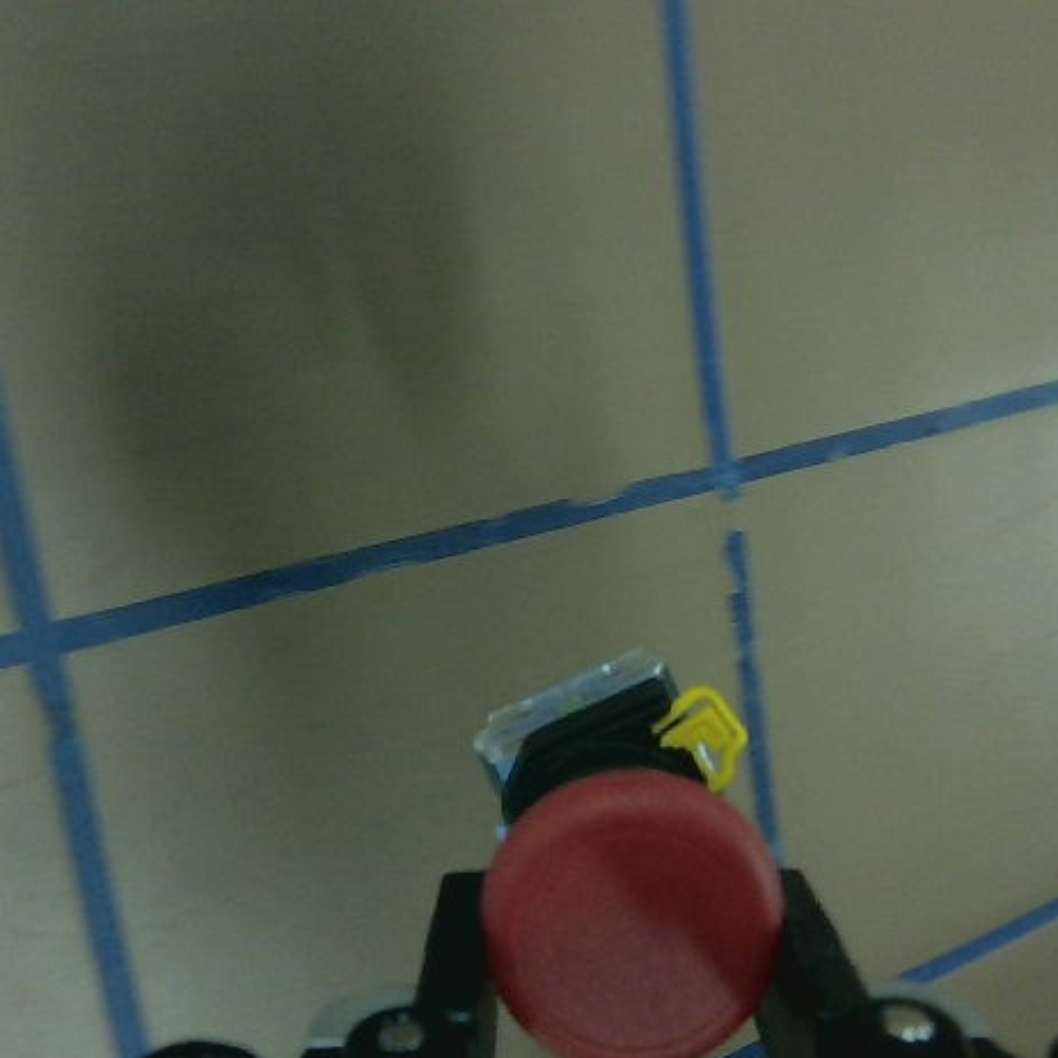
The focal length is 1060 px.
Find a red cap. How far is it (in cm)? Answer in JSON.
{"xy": [630, 903], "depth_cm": 13.3}
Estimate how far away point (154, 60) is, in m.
0.311
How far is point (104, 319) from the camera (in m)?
0.314
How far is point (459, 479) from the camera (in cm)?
36.2
